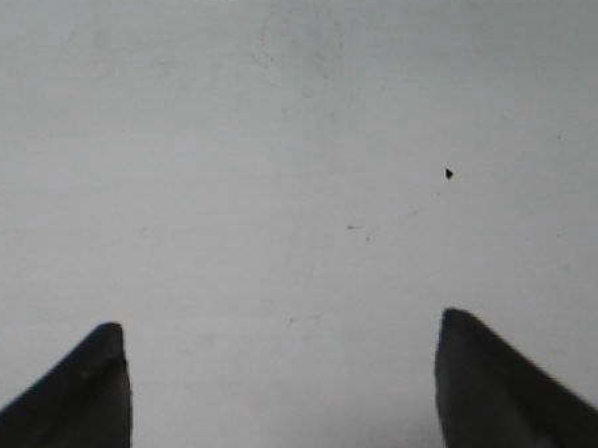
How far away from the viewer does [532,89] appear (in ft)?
1.145

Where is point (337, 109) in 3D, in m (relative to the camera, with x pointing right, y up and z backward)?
(0.021, 0.062, -0.349)

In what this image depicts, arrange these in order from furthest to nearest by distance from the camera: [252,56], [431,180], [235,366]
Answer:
[252,56] → [431,180] → [235,366]

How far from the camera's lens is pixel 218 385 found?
311 millimetres

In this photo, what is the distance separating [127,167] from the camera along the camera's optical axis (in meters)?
0.344

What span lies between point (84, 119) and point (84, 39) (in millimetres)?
51

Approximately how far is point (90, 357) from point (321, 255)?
0.233 metres

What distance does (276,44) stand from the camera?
36.1 centimetres

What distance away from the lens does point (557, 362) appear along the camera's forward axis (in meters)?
0.310

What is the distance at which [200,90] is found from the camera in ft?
1.165

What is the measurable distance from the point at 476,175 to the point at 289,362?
133mm

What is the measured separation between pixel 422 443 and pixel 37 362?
0.184 meters

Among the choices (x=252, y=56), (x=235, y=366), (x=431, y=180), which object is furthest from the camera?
(x=252, y=56)

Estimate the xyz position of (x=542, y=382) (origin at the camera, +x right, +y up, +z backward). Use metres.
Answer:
(0.033, -0.021, -0.090)

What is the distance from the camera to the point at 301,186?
337 millimetres

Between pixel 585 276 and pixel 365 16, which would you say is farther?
pixel 365 16

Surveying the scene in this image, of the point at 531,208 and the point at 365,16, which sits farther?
the point at 365,16

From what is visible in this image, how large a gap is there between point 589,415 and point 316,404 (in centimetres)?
23.5

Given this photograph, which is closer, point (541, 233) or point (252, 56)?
point (541, 233)

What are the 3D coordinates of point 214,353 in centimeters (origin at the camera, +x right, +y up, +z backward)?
(-4.1, -6.2, -31.5)

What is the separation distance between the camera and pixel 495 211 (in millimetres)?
331

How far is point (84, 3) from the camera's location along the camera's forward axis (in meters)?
0.373

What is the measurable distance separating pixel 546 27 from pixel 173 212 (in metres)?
0.226
